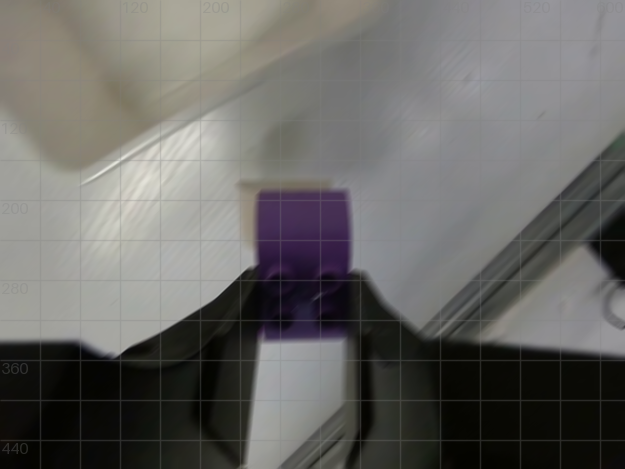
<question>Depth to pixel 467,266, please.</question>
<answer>29.3 cm from the camera.</answer>
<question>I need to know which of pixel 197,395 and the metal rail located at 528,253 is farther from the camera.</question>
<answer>The metal rail located at 528,253 is the more distant one.</answer>
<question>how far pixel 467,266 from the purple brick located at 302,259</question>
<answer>It comes to 20.6 cm.</answer>
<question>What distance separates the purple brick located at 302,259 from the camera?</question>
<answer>Roughly 12.7 cm.</answer>
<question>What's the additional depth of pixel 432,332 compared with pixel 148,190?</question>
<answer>Pixel 432,332 is 8.3 cm farther back.</answer>
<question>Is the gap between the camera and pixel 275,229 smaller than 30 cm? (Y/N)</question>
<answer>Y</answer>
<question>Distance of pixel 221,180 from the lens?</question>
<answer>Pixel 221,180 sits about 23.6 cm away.</answer>
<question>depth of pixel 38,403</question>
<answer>Estimated at 3.5 cm.</answer>
